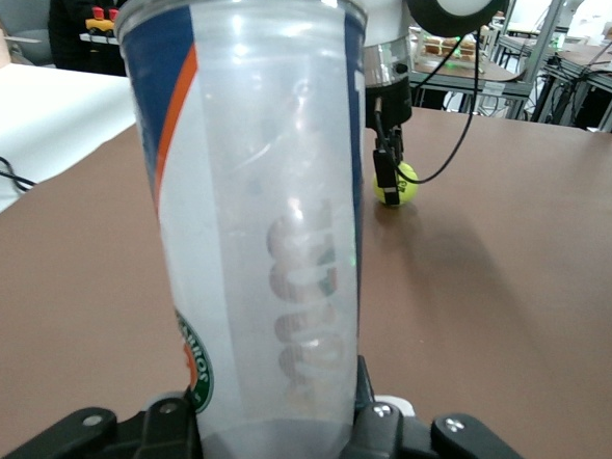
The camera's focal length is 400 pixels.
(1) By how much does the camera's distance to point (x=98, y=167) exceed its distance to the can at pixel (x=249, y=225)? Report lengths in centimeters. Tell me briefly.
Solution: The gap is 57.1 centimetres.
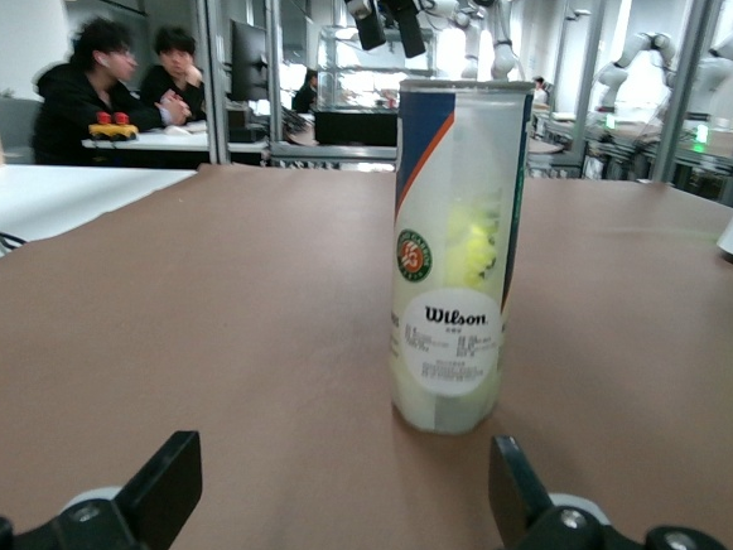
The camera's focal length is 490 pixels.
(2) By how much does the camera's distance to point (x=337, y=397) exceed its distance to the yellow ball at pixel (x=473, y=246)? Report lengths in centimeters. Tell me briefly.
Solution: The gap is 8.5 centimetres.
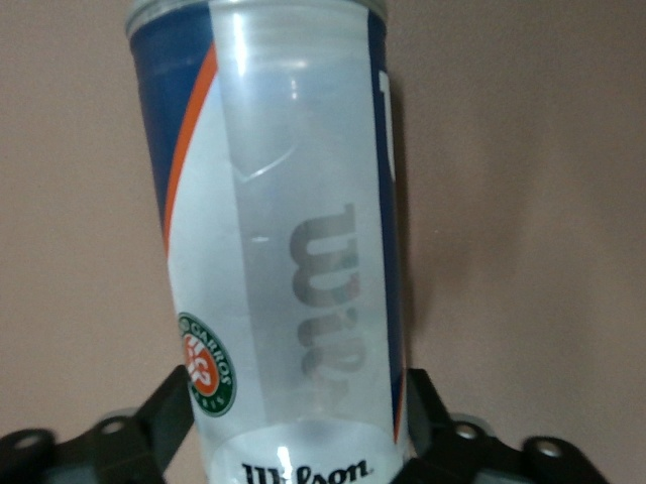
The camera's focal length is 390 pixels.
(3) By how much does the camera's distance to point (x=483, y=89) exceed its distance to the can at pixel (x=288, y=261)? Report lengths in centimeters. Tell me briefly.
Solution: The gap is 5.1 centimetres.
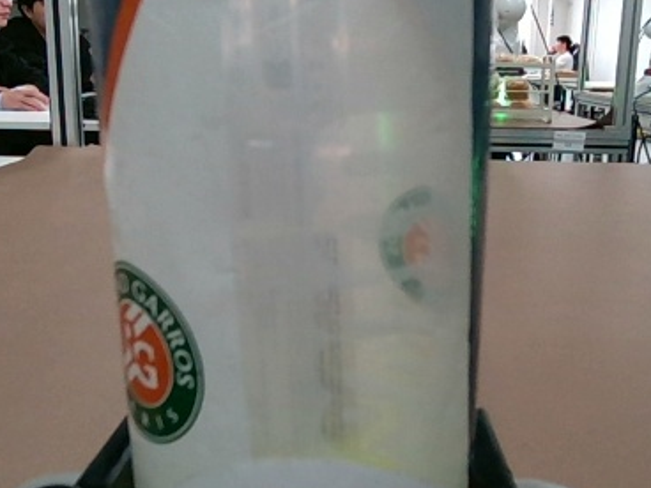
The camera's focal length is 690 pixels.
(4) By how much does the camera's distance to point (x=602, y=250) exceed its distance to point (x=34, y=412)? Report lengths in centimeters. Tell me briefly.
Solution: The gap is 27.3 centimetres.
